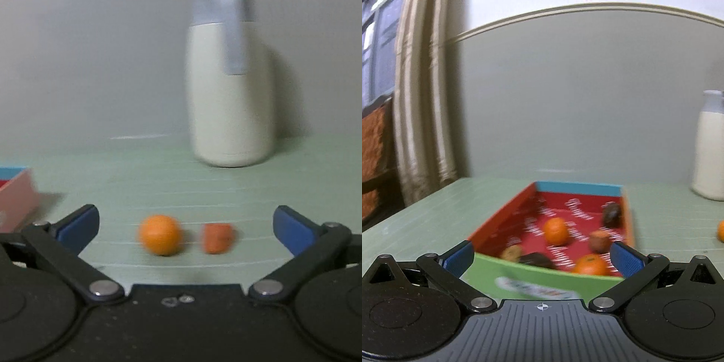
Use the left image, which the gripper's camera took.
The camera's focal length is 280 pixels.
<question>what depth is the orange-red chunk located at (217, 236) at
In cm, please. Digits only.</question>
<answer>23.9</answer>
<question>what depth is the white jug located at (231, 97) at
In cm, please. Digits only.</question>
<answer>37.1</answer>
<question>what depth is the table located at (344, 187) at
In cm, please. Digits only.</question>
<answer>31.2</answer>
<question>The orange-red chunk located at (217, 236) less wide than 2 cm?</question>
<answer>nope</answer>
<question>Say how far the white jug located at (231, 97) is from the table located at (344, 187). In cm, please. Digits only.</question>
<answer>19.2</answer>
